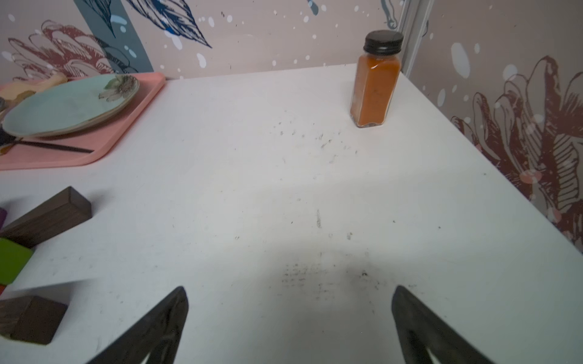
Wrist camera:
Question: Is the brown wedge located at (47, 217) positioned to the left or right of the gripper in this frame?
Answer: Left

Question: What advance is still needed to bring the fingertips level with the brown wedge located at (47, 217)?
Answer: 101 mm

